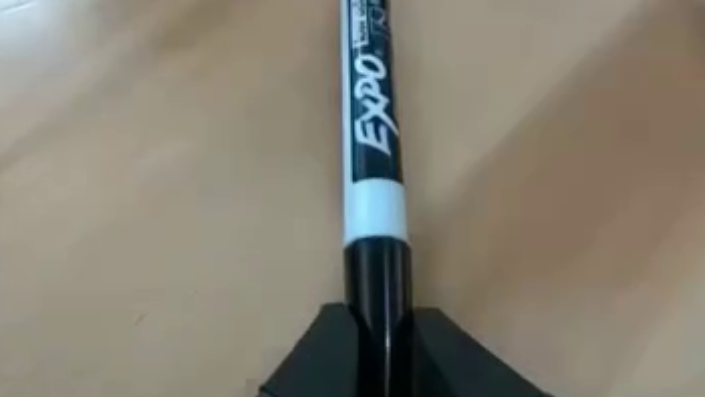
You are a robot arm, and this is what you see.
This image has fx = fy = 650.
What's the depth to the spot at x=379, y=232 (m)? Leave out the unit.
0.095
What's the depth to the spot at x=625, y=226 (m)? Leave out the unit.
0.102
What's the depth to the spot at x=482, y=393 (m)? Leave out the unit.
0.075
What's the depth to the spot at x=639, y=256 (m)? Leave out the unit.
0.100
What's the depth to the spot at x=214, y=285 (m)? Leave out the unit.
0.096
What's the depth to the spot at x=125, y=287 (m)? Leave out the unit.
0.096
